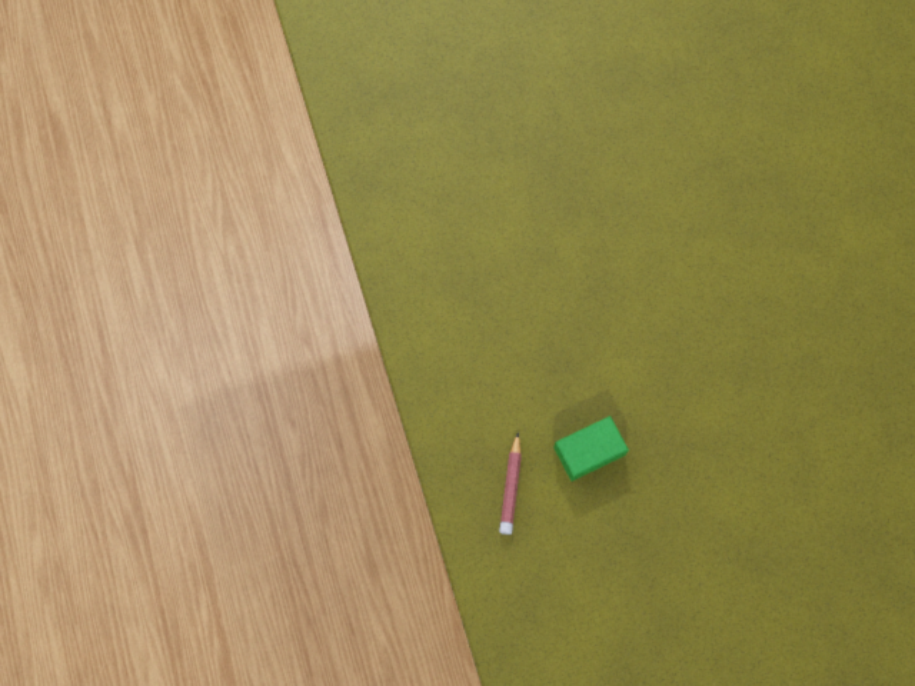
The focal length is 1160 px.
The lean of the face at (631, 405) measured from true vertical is 90°.
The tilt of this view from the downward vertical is 18°.
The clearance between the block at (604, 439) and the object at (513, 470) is 1.1 inches.
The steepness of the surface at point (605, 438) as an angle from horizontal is 0°.
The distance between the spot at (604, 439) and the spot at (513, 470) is 3.3 inches.
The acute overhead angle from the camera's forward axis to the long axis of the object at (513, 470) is 7°.
